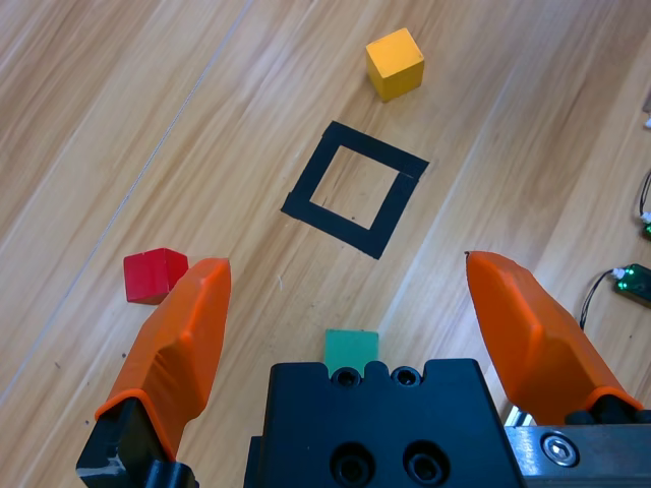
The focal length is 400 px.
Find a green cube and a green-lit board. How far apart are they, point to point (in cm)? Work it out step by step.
Green cube: at (351, 349), depth ≈ 30.0 cm
Green-lit board: at (636, 286), depth ≈ 30.2 cm
Offset in the image plane ≈ 22.2 cm
Depth offset = 30.2 − 30.0 = 0.2 cm
Distance = √(offset in the image plane² + depth offset²) = √(22.2² + 0.2²) = 22.2 cm
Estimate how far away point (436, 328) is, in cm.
33.2
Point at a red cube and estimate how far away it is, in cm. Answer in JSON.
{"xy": [154, 276], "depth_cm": 33.9}
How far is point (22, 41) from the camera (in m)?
0.480
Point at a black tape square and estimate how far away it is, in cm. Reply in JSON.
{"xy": [310, 171], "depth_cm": 38.1}
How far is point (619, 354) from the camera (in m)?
0.306
